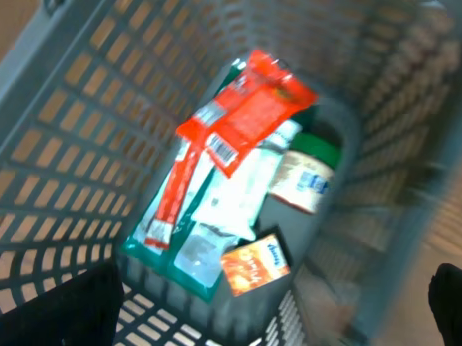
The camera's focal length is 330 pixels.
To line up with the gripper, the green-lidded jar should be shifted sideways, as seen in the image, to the left.
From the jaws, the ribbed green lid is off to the right as seen in the photo.
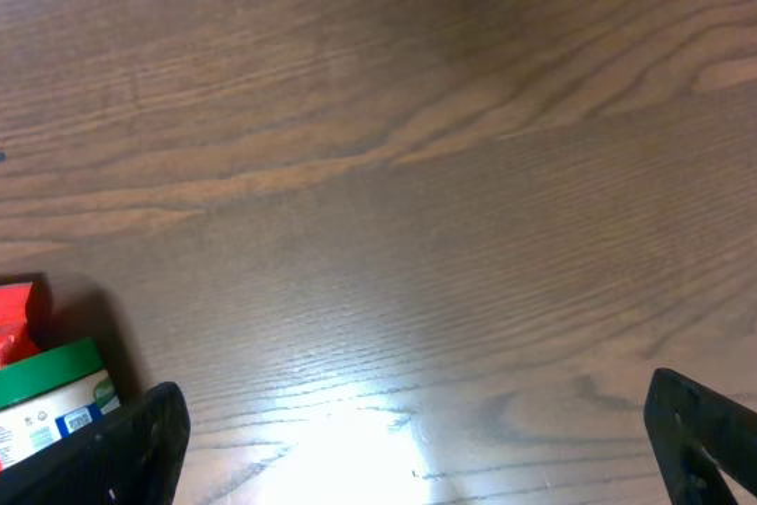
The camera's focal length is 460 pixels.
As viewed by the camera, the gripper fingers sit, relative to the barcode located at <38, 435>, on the right.
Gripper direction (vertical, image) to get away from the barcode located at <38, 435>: up.
